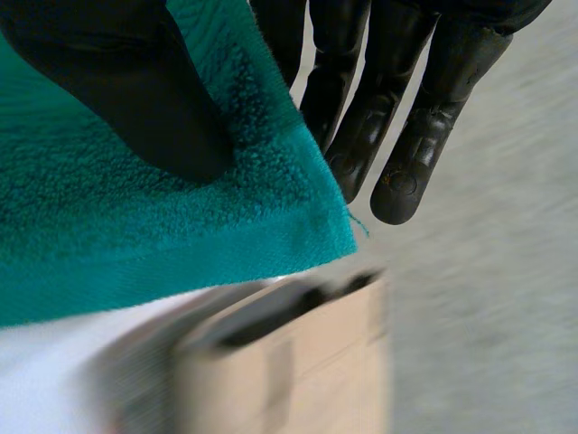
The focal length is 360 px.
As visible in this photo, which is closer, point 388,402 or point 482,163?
point 482,163

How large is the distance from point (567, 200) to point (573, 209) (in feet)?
0.048

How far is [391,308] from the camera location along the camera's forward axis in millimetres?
595

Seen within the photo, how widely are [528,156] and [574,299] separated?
21.3cm

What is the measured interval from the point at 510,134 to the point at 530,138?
2.5cm

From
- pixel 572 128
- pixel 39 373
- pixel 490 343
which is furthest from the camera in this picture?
pixel 490 343

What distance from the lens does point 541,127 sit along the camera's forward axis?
467 millimetres

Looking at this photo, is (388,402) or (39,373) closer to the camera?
(39,373)

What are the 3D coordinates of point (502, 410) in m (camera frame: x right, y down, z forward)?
(0.347, 0.315, 0.564)

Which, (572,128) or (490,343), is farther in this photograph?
(490,343)

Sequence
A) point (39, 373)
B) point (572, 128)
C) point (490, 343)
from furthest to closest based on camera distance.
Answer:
point (490, 343) → point (572, 128) → point (39, 373)

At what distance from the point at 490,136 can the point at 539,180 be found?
8.7 centimetres

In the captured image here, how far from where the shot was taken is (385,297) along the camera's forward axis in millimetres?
595

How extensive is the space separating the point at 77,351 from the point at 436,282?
0.493 metres

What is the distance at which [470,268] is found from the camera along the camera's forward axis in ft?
1.761

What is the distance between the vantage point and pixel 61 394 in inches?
9.60

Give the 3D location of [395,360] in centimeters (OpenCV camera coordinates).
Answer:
(18.9, 25.3, 61.3)

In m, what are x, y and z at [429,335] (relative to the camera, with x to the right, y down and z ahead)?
(0.236, 0.200, 0.581)

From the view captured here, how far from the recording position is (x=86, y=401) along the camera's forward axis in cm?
25.8

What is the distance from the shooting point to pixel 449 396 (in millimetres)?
591

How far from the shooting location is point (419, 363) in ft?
1.962

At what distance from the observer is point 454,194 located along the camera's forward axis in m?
0.522

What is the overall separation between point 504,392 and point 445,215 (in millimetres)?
301
